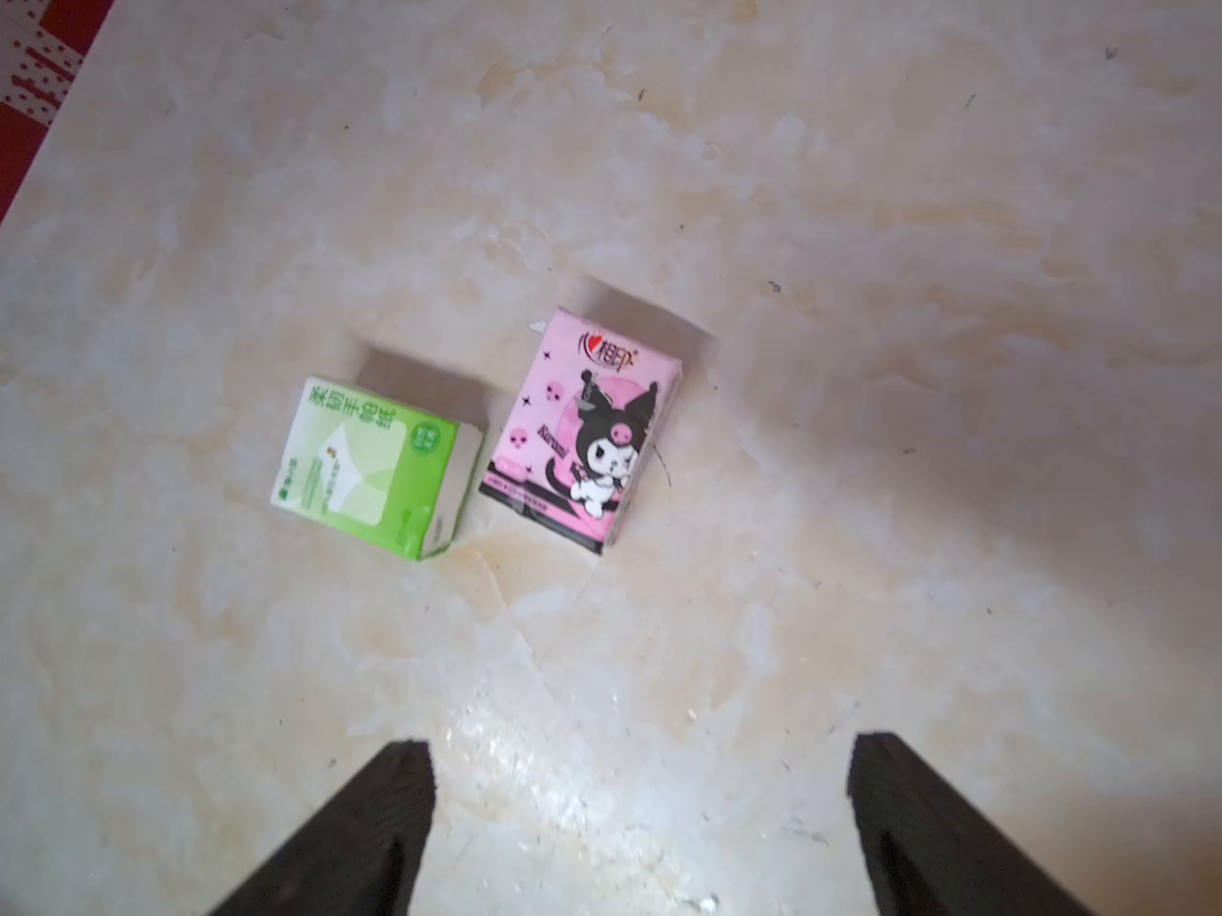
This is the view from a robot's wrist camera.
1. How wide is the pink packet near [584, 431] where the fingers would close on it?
52 mm
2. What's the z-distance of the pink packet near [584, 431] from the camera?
196 mm
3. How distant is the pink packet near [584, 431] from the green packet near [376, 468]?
86 mm
